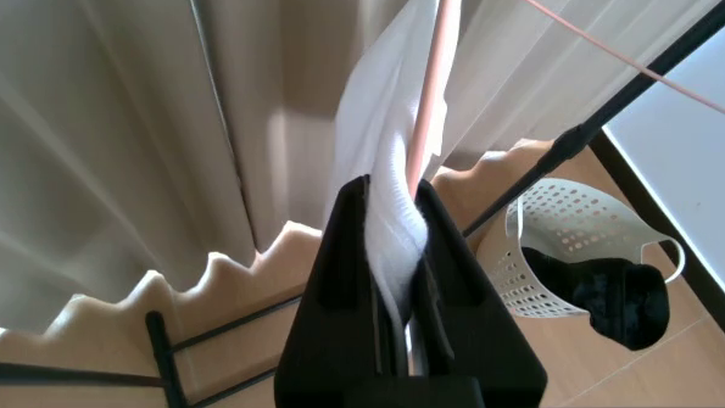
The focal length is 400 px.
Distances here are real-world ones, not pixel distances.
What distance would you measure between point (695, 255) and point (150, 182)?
5.780 feet

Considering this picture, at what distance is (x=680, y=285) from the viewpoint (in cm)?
143.4

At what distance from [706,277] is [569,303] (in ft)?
2.63

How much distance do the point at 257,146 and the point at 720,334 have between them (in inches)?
65.00

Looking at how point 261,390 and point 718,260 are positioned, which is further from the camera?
point 718,260

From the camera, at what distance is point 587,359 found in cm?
125.1

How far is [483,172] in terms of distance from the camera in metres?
1.48

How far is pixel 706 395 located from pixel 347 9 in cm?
158.4

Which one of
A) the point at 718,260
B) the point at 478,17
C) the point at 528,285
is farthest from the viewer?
the point at 718,260

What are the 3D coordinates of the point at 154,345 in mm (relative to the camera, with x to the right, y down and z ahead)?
(-578, 392, 1079)

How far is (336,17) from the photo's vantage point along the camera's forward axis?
1.750 feet

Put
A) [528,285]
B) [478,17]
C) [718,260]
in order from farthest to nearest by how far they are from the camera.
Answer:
[718,260] → [528,285] → [478,17]

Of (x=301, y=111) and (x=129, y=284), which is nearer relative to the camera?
(x=301, y=111)

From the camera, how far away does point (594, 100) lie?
3.424ft

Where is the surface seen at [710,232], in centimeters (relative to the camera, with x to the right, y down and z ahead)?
(122.1, 9.9, 139.6)

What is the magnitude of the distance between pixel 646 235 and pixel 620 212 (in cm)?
9.6

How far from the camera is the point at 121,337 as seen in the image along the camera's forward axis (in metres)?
1.09

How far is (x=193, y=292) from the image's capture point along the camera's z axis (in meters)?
1.17

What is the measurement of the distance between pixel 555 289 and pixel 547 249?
330 millimetres

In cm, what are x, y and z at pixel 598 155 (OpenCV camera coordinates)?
(97.9, -20.3, 164.9)

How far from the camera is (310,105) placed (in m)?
0.68

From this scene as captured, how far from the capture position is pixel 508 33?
69.7 centimetres

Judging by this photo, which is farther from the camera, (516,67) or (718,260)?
(718,260)
